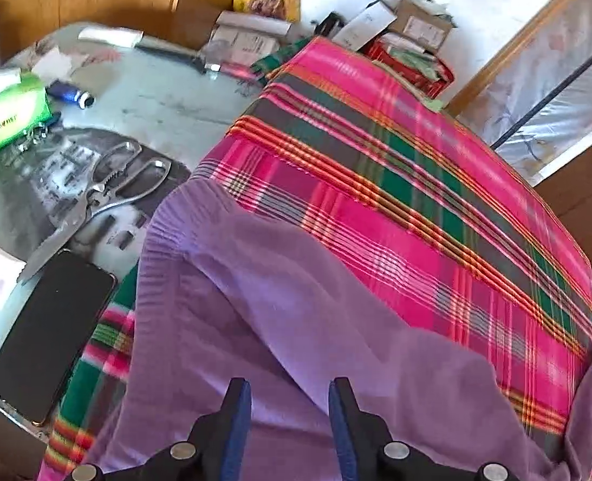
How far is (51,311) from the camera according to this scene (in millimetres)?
248

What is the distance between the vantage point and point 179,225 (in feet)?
0.571

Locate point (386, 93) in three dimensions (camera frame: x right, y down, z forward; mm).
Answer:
(126, -213, 431)

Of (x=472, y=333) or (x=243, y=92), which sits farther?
(x=243, y=92)

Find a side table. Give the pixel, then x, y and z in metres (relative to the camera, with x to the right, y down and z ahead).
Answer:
(164, 99), at (-0.191, -0.220, 0.442)

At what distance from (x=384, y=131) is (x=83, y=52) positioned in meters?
0.539

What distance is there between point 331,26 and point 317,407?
1291 mm

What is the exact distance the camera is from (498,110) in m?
1.397

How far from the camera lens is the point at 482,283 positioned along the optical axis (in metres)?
0.314

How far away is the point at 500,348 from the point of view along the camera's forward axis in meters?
0.284

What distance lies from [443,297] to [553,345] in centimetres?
23.5

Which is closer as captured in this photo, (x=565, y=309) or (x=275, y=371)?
(x=275, y=371)

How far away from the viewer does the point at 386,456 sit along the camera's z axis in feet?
0.206

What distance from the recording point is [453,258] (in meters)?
0.310

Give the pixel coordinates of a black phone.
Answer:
(51,337)

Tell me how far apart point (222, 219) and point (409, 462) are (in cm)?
14.1

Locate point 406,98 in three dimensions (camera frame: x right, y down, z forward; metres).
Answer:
(0.163, -0.220, 0.452)

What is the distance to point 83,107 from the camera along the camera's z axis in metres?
0.380

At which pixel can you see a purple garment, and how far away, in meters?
(294,332), 0.161 meters

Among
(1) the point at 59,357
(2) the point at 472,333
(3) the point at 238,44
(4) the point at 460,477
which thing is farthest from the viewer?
(3) the point at 238,44
